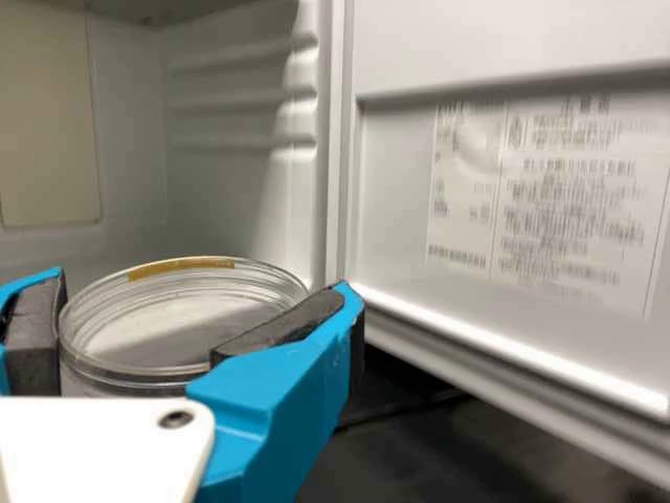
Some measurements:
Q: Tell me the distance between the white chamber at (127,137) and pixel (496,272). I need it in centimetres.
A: about 45.9 centimetres
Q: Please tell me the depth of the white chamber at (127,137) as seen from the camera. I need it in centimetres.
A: about 56.6 centimetres
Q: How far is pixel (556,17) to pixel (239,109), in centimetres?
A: about 34.3 centimetres
